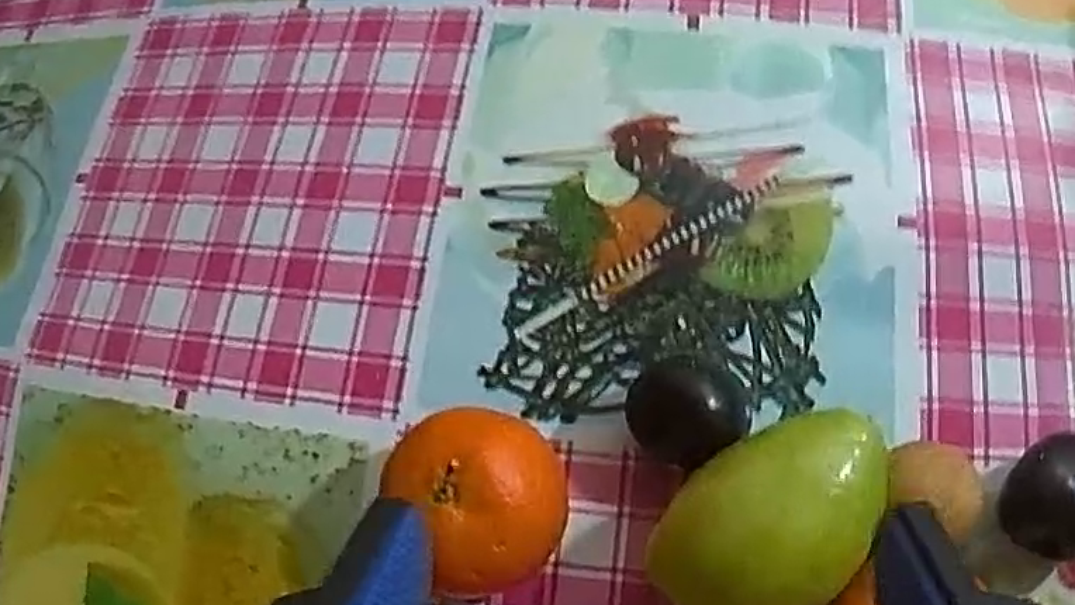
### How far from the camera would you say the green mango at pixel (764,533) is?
15.3 centimeters

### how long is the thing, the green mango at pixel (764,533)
5.2 centimeters

